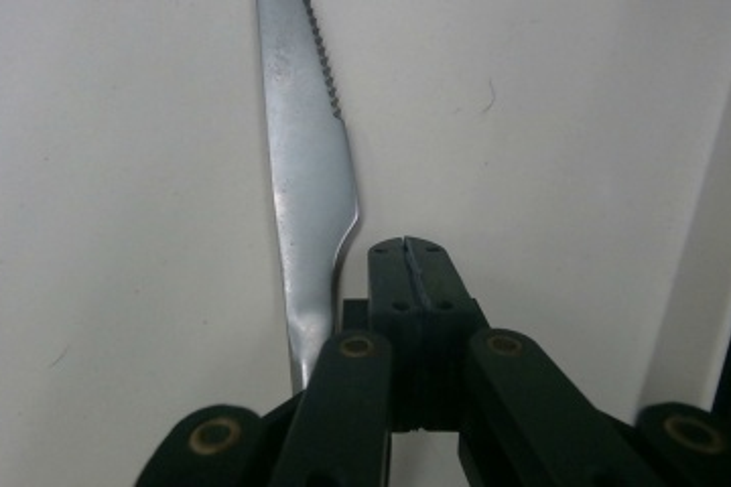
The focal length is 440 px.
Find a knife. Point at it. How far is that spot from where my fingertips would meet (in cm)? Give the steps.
Where the fingertips would meet: at (404, 273), depth ≈ 11.4 cm
Knife: at (307, 191), depth ≈ 11.6 cm
Ahead = object depth - fingertip depth = 11.6 - 11.4 = 0.2 cm
Right of the fingertips ≈ -2.5 cm
Down from the fingertips ≈ -2.1 cm
Distance = sqrt(ahead^2 + right^2 + down^2) = sqrt(0.2^2 + (-2.5)^2 + (-2.1)^2) = 3.3 cm
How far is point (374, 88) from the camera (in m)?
0.121
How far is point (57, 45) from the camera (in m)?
0.119
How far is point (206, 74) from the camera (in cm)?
12.0
